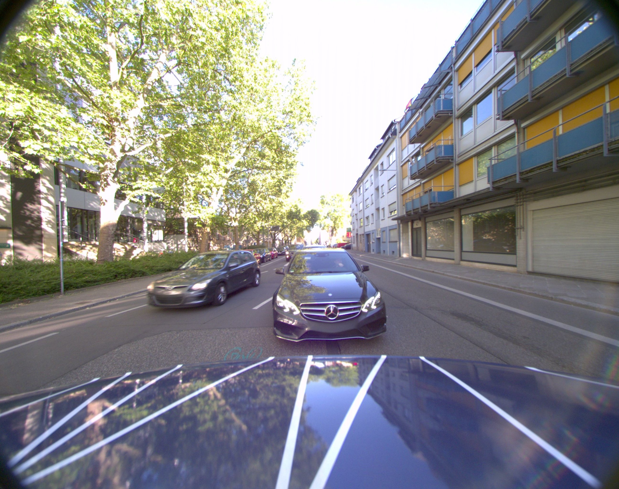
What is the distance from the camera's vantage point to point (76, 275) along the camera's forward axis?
27.5 feet

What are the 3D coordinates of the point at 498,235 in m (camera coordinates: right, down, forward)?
(14.47, -0.88, 16.77)

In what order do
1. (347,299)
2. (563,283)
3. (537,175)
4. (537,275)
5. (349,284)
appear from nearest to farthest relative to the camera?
(347,299)
(349,284)
(537,175)
(563,283)
(537,275)

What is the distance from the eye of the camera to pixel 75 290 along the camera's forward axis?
26.2 feet

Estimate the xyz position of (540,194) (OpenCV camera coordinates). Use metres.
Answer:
(8.73, -1.97, 8.27)

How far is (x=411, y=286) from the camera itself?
862 centimetres

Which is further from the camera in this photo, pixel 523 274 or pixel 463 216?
pixel 463 216

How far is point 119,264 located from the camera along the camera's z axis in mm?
10252

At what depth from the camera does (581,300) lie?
5.74 meters

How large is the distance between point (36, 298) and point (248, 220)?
23116 mm

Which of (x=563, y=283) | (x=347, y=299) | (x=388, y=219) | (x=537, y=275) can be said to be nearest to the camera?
(x=347, y=299)

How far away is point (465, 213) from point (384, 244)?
46.2 ft

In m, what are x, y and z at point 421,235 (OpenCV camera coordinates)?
(8.91, -0.95, 17.50)

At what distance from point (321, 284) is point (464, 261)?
1223cm

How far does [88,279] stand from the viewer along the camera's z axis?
863cm

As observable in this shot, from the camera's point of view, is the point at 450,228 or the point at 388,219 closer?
the point at 450,228

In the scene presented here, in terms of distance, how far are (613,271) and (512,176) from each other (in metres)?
3.89

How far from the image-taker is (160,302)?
515 centimetres

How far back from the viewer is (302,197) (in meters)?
37.0

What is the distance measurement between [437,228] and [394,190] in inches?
288

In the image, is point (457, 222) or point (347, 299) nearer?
point (347, 299)

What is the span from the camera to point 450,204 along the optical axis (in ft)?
39.6

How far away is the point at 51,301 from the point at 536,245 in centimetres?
1757
